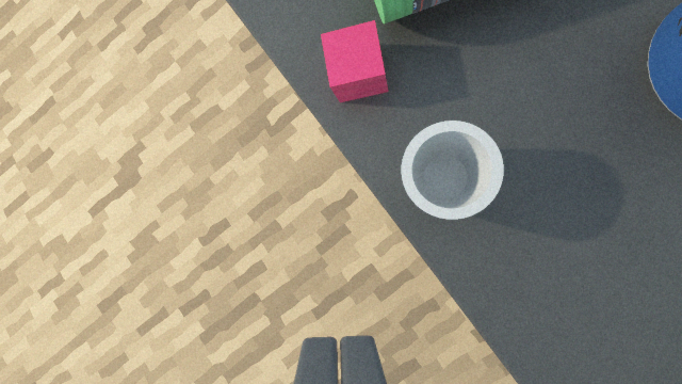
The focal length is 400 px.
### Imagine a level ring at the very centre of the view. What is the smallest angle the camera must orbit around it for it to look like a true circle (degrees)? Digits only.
11

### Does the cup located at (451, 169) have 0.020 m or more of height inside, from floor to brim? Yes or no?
Yes.

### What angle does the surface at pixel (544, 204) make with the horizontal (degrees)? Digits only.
0

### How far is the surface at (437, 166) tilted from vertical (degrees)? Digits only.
90

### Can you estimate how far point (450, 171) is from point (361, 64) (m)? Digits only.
0.074

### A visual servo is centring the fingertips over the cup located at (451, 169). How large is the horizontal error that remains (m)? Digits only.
0.066

